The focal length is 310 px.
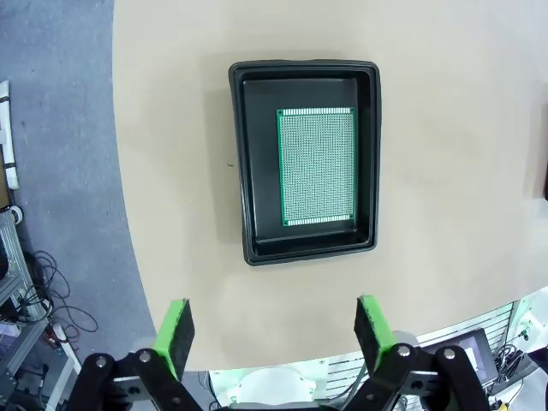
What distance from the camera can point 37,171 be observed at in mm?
1031

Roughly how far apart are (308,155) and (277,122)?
0.045m

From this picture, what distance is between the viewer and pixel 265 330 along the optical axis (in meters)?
0.365

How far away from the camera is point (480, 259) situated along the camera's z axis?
387mm

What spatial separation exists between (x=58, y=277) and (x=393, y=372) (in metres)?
1.555

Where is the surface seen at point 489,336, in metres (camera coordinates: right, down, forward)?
(0.606, 0.356, 0.667)

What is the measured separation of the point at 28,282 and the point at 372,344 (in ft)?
4.846

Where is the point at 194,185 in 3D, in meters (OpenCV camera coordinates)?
(-0.078, -0.024, 0.297)

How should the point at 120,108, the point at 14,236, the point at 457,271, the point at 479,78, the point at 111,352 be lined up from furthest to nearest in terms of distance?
the point at 111,352 → the point at 14,236 → the point at 457,271 → the point at 479,78 → the point at 120,108

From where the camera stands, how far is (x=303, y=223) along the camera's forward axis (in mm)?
324

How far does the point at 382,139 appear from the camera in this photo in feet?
1.013

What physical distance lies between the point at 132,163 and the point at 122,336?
1402 millimetres

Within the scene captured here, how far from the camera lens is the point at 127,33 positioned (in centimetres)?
23.9

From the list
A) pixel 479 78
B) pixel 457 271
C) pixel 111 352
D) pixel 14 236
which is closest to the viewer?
pixel 479 78

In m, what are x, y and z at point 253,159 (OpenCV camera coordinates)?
(-0.020, -0.048, 0.295)

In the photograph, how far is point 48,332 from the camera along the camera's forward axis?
1255 mm

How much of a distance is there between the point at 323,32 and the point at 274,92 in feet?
0.261

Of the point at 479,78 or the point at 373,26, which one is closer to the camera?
the point at 373,26

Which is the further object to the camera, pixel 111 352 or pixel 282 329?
pixel 111 352

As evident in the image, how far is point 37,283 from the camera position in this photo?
1139 millimetres

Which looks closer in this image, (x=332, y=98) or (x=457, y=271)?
(x=332, y=98)

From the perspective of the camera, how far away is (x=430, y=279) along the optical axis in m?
0.380

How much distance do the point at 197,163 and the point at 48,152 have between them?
1137mm
